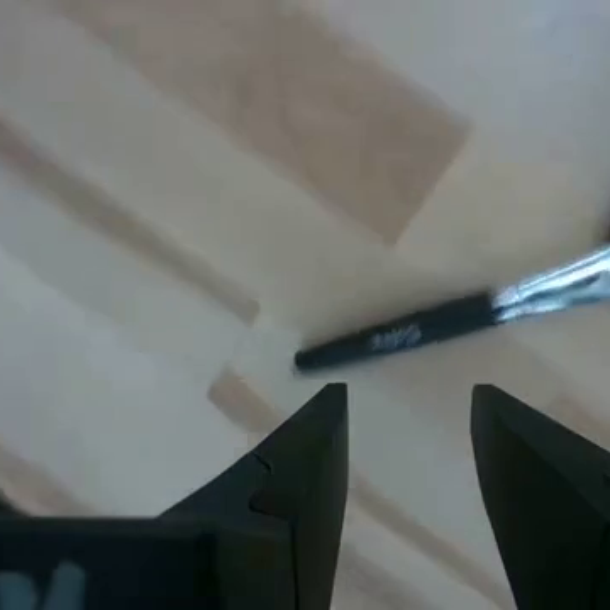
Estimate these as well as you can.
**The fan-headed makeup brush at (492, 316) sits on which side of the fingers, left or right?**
right

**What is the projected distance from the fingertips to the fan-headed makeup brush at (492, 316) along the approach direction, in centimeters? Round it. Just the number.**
6

